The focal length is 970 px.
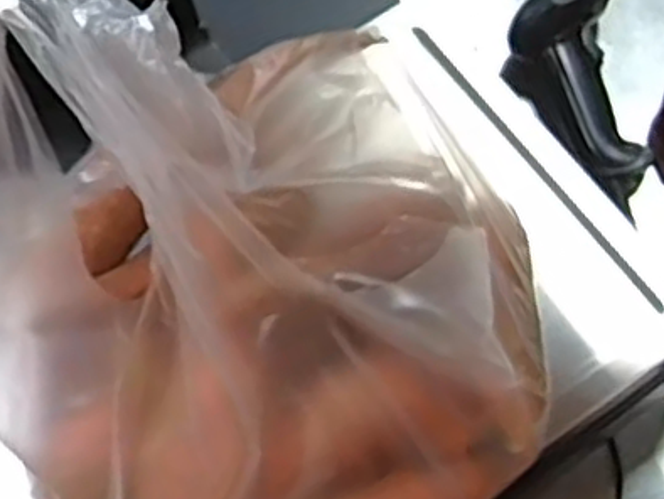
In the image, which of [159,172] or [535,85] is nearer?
[159,172]

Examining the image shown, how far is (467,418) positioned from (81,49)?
0.626ft

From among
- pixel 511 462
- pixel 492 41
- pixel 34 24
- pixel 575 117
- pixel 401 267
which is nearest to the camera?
pixel 34 24

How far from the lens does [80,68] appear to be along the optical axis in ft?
0.82

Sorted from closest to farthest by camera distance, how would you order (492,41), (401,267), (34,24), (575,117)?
1. (34,24)
2. (401,267)
3. (575,117)
4. (492,41)

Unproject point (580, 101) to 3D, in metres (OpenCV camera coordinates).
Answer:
(0.182, -0.108, 0.702)

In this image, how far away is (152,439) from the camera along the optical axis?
352 millimetres

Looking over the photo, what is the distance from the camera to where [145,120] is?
0.26m

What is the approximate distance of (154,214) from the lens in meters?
0.26

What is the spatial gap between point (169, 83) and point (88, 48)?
22mm

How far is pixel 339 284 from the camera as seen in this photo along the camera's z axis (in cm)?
33.3

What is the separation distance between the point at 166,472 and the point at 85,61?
163mm

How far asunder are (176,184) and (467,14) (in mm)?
579

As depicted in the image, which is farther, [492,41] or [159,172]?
[492,41]

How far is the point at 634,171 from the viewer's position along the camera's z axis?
675mm

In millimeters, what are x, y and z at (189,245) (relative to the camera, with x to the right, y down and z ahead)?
(-39, -1, 267)

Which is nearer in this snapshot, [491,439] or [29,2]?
[29,2]

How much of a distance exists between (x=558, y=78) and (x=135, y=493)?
481 millimetres

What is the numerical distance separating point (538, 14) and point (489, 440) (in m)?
0.42

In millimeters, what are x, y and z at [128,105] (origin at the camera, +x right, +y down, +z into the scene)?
(-53, -37, 257)

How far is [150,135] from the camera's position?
0.26m

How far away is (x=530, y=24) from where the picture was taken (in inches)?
27.73

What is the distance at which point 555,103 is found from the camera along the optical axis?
0.71 meters
